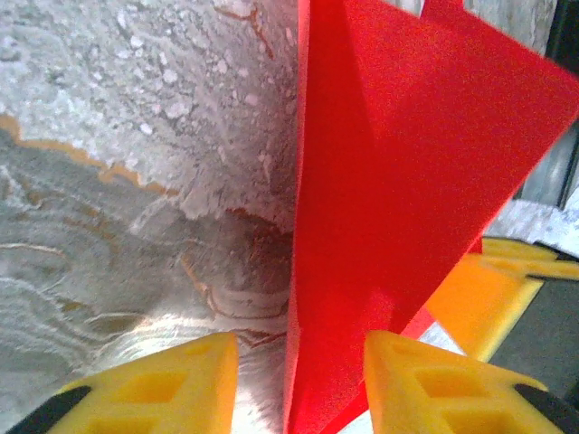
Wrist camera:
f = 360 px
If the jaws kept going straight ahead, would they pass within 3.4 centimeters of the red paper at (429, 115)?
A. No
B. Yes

A

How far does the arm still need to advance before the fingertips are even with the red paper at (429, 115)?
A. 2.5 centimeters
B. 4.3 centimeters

B

